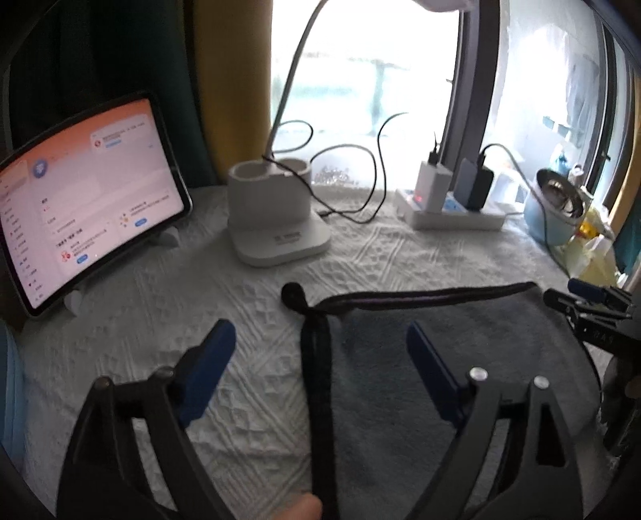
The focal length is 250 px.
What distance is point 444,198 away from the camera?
276mm

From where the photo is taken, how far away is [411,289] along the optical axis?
0.716 feet

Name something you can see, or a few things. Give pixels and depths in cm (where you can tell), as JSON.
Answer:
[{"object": "dark grey towel", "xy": [401, 360], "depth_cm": 15.3}, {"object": "tablet", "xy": [88, 200]}, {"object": "white textured tablecloth", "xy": [180, 320], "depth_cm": 17.2}]

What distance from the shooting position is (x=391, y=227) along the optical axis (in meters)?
0.29

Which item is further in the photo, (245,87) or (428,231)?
(428,231)

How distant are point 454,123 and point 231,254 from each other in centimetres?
49.5

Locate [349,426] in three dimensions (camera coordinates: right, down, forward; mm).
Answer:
(18, 94, 114)

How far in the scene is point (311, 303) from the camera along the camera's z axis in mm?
198

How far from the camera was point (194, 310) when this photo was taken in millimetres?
180

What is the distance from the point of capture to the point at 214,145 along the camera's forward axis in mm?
282

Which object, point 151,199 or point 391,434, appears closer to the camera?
point 391,434

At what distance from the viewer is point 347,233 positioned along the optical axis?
279 millimetres

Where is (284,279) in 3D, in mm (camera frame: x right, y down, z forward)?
(-29, 17, 216)

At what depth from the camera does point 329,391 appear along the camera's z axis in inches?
5.15

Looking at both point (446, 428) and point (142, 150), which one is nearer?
point (446, 428)

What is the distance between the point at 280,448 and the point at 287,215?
212 millimetres

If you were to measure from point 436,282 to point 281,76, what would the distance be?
0.38 meters

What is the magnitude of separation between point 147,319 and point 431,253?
11.63 inches
